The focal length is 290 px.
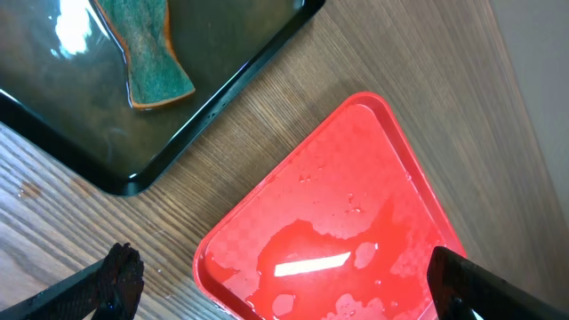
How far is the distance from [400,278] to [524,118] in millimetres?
363

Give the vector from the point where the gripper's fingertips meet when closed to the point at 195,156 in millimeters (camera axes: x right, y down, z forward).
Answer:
(-86, -39, 185)

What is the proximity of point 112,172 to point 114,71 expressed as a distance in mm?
85

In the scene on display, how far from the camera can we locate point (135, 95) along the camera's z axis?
0.227 metres

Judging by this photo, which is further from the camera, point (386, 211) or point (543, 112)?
point (543, 112)

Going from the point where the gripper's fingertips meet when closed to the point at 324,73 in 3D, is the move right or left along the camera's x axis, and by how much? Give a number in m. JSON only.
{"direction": "right", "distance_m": 0.045}

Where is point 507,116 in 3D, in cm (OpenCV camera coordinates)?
(37.9, -7.5, 48.7)

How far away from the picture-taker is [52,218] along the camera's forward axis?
0.241m

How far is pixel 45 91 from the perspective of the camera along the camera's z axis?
221 mm

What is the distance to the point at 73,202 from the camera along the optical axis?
24.5 centimetres

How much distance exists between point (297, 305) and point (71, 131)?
1.022 feet

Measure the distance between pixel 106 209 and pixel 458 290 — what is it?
0.899 ft

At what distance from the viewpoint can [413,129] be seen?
0.400m

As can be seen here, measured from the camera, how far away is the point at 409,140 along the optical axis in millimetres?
400

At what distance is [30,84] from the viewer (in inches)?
8.52

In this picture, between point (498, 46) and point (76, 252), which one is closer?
point (76, 252)

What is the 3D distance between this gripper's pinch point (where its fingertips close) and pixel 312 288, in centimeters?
30.7

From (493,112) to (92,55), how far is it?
1.812 ft

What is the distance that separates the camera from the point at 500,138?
0.490 metres

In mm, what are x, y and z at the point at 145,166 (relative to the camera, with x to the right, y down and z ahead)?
(-125, 5, 258)

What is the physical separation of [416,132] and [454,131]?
8.1 centimetres

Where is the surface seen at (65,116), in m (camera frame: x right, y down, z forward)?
(-0.175, -0.035, 0.228)

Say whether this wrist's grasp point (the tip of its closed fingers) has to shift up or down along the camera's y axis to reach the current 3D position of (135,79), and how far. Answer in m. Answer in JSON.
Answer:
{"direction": "up", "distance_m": 0.097}

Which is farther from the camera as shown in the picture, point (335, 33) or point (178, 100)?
point (335, 33)

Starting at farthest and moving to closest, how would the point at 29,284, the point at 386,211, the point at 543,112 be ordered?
1. the point at 543,112
2. the point at 386,211
3. the point at 29,284

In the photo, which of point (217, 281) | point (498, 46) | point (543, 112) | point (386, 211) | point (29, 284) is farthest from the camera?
point (543, 112)

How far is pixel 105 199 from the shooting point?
0.255 m
